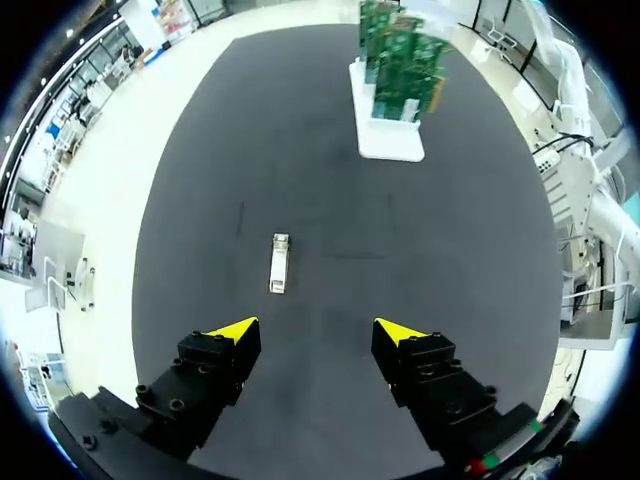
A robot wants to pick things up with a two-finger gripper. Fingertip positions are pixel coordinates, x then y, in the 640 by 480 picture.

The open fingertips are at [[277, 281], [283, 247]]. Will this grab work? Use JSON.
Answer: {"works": false, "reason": "too_narrow"}

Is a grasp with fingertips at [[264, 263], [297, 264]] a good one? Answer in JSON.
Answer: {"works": true}

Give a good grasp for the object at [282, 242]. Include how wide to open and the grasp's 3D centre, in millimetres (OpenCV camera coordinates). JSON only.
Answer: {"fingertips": [[262, 263], [299, 264]], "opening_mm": 37, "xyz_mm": [-40, 20, 203]}

